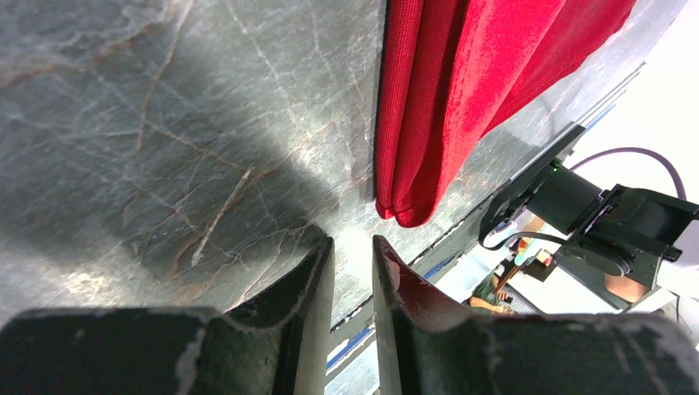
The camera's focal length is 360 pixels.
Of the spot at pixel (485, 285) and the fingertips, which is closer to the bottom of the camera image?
The spot at pixel (485, 285) is closer to the bottom edge than the fingertips.
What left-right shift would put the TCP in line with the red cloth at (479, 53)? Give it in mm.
For the red cloth at (479, 53): 43 mm right.
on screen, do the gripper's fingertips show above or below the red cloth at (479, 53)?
The gripper's fingertips appear below the red cloth at (479, 53) in the photo.
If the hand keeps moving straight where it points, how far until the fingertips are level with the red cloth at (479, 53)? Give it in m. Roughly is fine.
The red cloth at (479, 53) is 0.03 m ahead.
